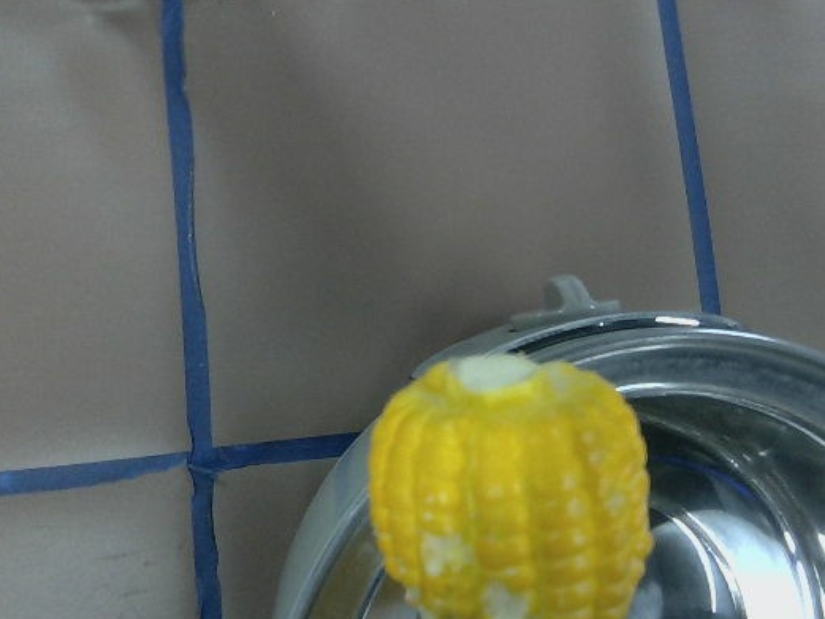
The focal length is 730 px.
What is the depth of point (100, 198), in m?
0.320
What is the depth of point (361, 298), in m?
0.334
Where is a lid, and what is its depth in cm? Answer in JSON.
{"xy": [803, 505], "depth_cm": 27.6}
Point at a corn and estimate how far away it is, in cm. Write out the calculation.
Pixel: (507, 475)
Edge pixels: (380, 546), (649, 537)
Size in the image = sqrt((649 - 380)^2 + (546 - 537)^2) = 269 px
Actual size: about 4.8 cm
Depth = focal length * actual size / size in the image = 730 * 4.8 / 269 = 13.0 cm
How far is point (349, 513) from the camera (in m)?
0.195
